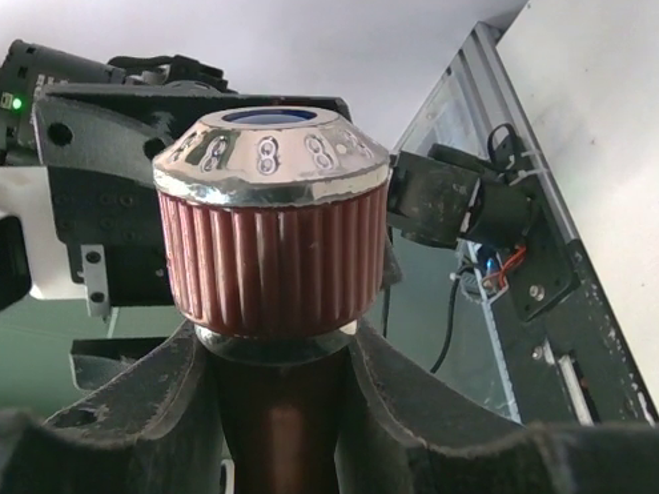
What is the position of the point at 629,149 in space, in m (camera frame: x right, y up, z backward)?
(0.240, 0.078, -0.478)

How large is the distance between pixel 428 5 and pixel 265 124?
0.706 meters

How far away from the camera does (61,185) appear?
0.636ft

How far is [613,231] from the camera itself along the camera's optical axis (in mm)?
475

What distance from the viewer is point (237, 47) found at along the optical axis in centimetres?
75.2

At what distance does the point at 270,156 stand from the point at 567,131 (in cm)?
52.4

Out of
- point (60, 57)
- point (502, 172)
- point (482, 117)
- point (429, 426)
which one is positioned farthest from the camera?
point (482, 117)

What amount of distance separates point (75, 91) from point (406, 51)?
2.185 feet

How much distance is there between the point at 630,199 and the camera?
466 mm

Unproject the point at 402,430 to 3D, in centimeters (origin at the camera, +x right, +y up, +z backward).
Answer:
(0.9, -2.2, -7.0)

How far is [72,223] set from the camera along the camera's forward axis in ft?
0.665

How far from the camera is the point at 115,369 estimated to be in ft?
0.726

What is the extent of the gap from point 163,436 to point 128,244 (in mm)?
163

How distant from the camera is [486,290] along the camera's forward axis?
1.958 feet

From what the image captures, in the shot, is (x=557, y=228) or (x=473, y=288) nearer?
(x=557, y=228)

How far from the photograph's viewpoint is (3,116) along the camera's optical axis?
247 mm

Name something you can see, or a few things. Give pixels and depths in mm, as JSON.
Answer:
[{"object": "stem", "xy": [282, 452], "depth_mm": 102}, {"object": "ribbed knob", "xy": [276, 232], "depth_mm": 86}]

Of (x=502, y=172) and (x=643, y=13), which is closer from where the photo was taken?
(x=643, y=13)
